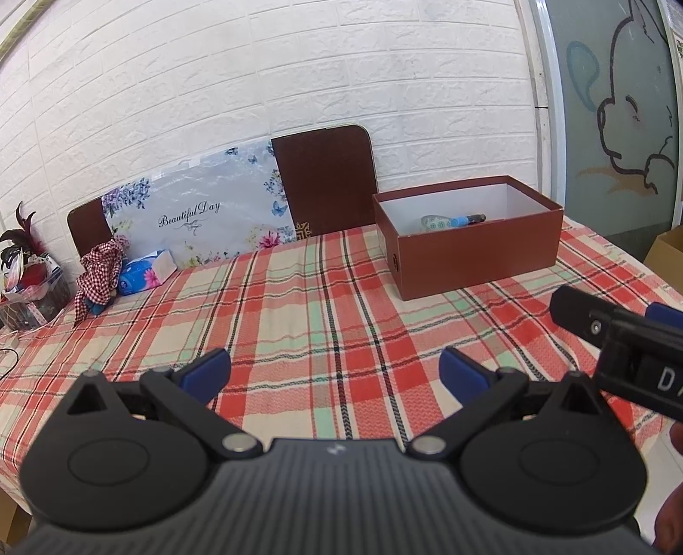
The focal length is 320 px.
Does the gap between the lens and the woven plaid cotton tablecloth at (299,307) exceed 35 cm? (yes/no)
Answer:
yes
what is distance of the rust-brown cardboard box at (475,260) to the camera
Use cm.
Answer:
43.2 cm
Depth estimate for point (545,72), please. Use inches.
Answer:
23.2 in
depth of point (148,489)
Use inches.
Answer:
1.6 in
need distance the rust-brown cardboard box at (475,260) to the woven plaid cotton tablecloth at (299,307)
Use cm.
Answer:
27.3 cm
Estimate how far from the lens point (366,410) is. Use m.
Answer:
0.300 m
